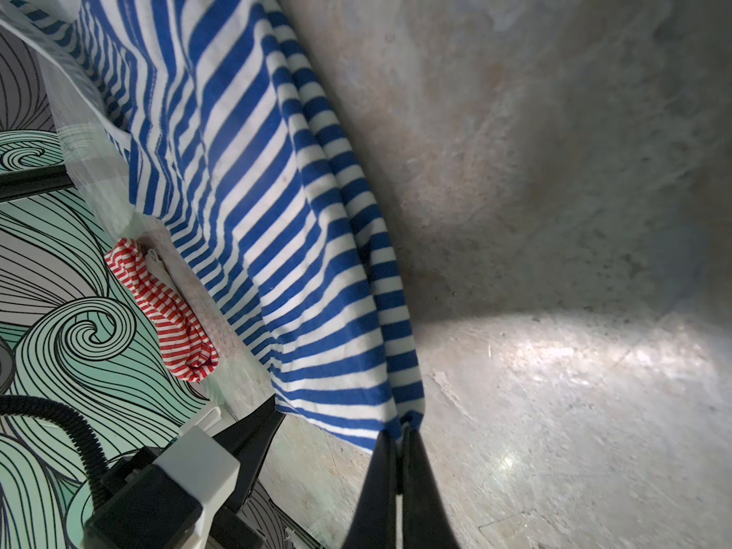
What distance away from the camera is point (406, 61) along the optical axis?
8.1 centimetres

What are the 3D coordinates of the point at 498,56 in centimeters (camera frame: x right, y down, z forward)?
(3.0, -4.6, 6.6)

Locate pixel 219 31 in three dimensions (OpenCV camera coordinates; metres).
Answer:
(-0.046, -0.073, 0.103)

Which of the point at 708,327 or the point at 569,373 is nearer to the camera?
the point at 708,327

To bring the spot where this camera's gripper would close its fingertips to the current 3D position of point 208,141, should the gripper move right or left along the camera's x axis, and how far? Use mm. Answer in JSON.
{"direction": "left", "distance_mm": 69}

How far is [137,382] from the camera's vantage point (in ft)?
2.111

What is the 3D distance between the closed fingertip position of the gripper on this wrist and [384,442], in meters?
0.011

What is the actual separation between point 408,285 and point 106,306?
723mm

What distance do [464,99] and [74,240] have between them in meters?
0.788

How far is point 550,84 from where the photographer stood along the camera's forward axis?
0.062m

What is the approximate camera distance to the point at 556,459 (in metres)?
0.104

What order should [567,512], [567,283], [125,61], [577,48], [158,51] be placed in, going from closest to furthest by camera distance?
[577,48] → [567,283] → [567,512] → [158,51] → [125,61]

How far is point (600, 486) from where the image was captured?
9.5 cm

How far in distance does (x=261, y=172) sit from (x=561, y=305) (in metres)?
0.109

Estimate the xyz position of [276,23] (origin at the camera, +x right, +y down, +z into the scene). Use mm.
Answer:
(-27, -73, 98)

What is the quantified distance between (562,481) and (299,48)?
0.541 feet

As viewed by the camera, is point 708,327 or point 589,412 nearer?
point 708,327

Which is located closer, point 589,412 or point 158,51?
point 589,412

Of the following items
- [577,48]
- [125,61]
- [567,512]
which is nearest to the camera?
[577,48]

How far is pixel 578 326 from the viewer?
0.079 m

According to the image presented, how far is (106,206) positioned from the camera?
0.487 metres

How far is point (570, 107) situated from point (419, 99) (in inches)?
1.50

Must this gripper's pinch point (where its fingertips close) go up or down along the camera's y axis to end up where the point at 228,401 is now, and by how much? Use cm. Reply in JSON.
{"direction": "down", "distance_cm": 13.9}

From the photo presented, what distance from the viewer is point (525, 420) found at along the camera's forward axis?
0.106 metres

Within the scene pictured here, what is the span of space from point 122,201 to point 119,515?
36.6 cm

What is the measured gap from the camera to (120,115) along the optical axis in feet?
0.681

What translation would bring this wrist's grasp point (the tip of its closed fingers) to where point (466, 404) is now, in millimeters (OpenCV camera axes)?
(33, 1, 30)
